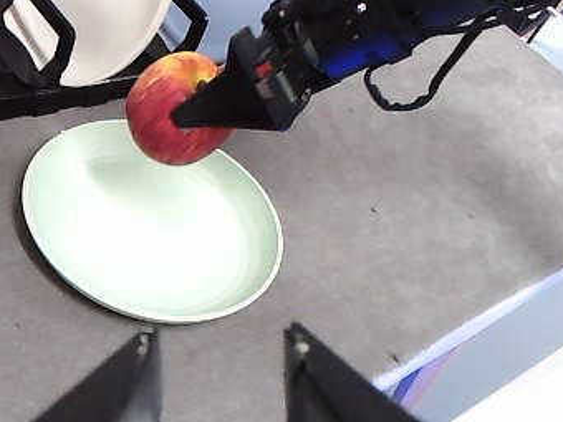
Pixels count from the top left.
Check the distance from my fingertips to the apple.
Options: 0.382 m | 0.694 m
0.382 m
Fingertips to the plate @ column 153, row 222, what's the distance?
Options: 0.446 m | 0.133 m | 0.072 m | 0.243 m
0.446 m
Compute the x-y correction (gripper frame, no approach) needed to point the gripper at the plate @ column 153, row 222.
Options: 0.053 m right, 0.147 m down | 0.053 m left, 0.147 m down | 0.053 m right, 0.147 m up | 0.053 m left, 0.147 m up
0.053 m left, 0.147 m down
